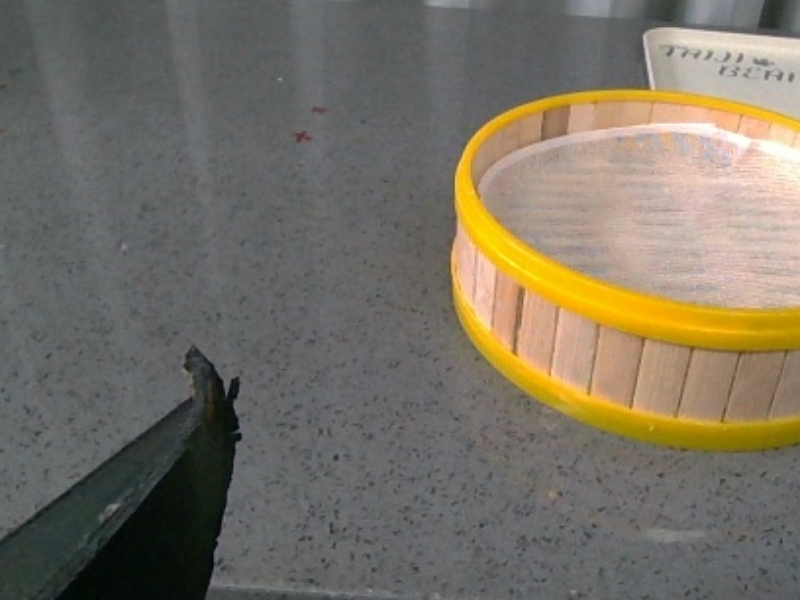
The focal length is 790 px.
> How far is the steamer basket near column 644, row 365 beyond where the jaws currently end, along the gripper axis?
16 centimetres
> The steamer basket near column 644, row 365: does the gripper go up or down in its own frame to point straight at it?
down
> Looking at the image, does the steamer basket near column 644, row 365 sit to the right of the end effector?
yep
